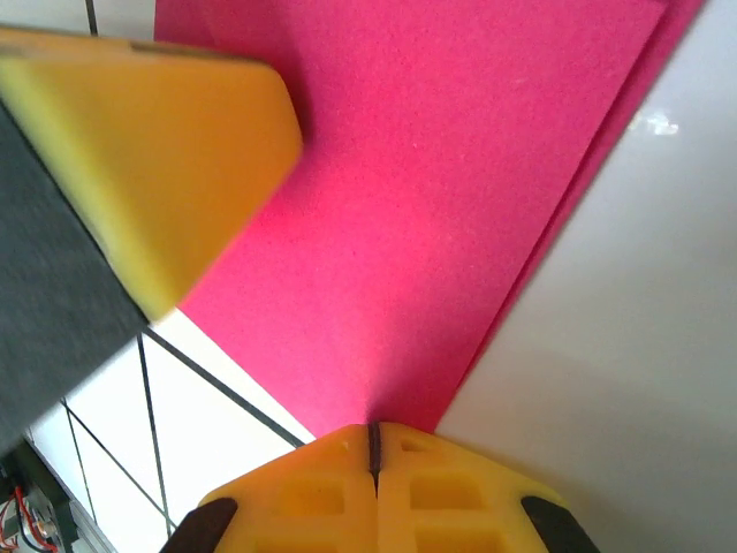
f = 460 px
Q: Tell me how far into the scene the spot at [356, 504] sits, measured from the camera. Answer in a sentence.
A: In camera coordinates, the spot at [356, 504] has a depth of 6.3 cm.
Q: How much distance separates the camera from the spot at [126, 343]? Answer in a sentence.
A: The spot at [126, 343] lies at roughly 6.3 cm from the camera.
Q: How far into the scene is the spot at [419, 169], counting from the camera? Answer in a sentence.
A: The estimated depth of the spot at [419, 169] from the camera is 6.9 cm.
Q: So how far away from us is the spot at [334, 350] in this picture? Answer in a sentence.
A: Relative to the camera, the spot at [334, 350] sits at a depth of 9.4 cm.
Q: Please report the distance between the lens and the spot at [180, 57]. Answer in a sentence.
A: The distance from the camera to the spot at [180, 57] comes out to 6.1 cm.
